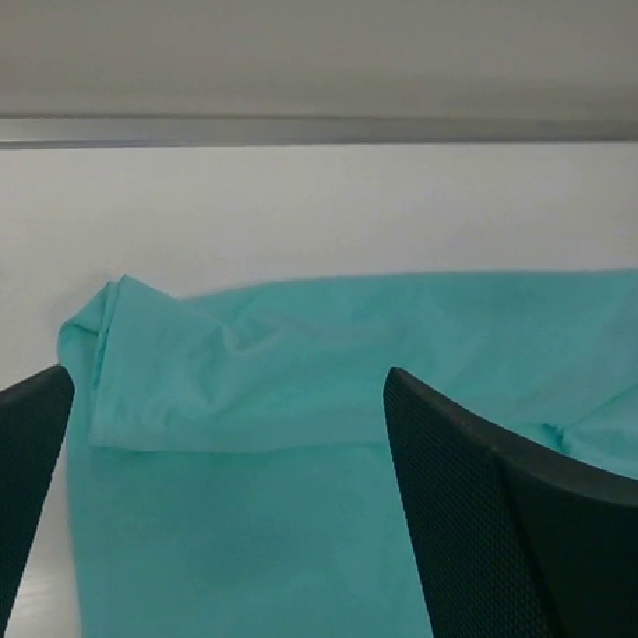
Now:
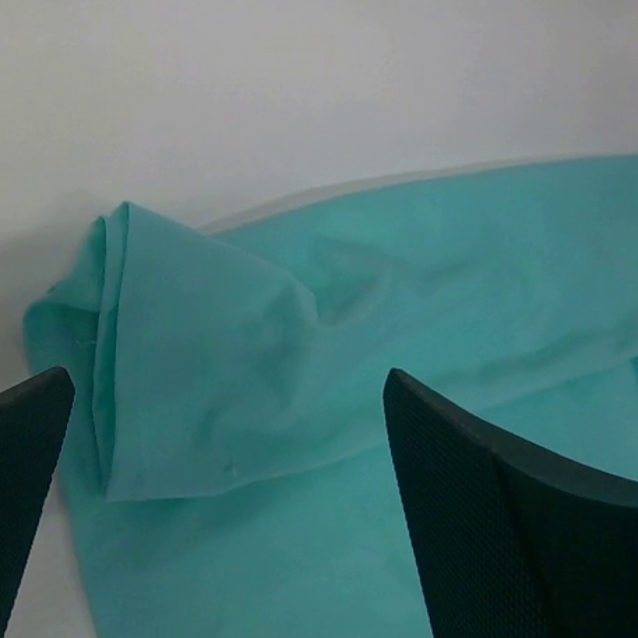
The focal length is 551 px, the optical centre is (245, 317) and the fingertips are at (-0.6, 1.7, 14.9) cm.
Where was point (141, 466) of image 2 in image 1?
[109, 425]
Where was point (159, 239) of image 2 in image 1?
[140, 295]
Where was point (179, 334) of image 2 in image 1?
[145, 349]
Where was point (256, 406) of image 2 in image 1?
[190, 401]
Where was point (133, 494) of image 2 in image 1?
[103, 441]
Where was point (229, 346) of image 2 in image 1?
[176, 361]
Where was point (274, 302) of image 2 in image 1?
[208, 337]
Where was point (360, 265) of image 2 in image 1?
[272, 322]
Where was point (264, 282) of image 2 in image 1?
[204, 326]
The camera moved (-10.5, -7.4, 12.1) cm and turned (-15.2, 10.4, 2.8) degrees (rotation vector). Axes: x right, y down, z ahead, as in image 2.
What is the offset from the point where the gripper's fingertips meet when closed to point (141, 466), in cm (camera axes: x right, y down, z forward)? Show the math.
Match in image 1: (109, 425)
Lens distortion: small
With the camera's turn undone = (109, 425) rotated by (15.2, -10.4, -2.8) degrees = (2, 289)
Disparity in y = 289 - 466 = -177 px
Pixels from centre = 289 - 317 = -28 px
Depth = (focal length * move down - pixels from centre * move ahead) / disparity = (551 * (-7.4) - (-28) * 12.1) / (-177) = (-4077.4 - (-338.8)) / (-177) = -3738.6 / (-177) = 21.1 cm
Right of the camera = (x - centre x) * depth / focal length = (141 - 245) * 21.1 / 551 = -4.0 cm
Down from the camera = (y - centre y) * depth / focal length = (466 - 317) * 21.1 / 551 = 5.7 cm
Offset = (right, down, depth) - fingertips = (-4.0, 5.7, 21.1) - (-0.6, 1.7, 14.9) = (-3.4, 4.0, 6.2) cm
Is that point where the fingertips would close? no
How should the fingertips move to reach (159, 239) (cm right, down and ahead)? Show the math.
Match in image 1: (140, 295)
Lens distortion: small
With the camera's turn undone = (140, 295) rotated by (15.2, -10.4, -2.8) degrees = (18, 146)
Disparity in x = 18 - 159 = -141 px
Pixels from centre = 18 - 245 = -227 px
Depth = (focal length * move right - pixels from centre * move ahead) / disparity = (551 * (-10.5) - (-227) * 12.1) / (-141) = (-5785.5 - (-2746.7)) / (-141) = -3038.8 / (-141) = 21.6 cm
Right of the camera = (x - centre x) * depth / focal length = (159 - 245) * 21.6 / 551 = -3.4 cm
Down from the camera = (y - centre y) * depth / focal length = (239 - 317) * 21.6 / 551 = -3.1 cm
Offset = (right, down, depth) - fingertips = (-3.4, -3.1, 21.6) - (-0.6, 1.7, 14.9) = (-2.8, -4.8, 6.7) cm
Is that point where the fingertips would close? no
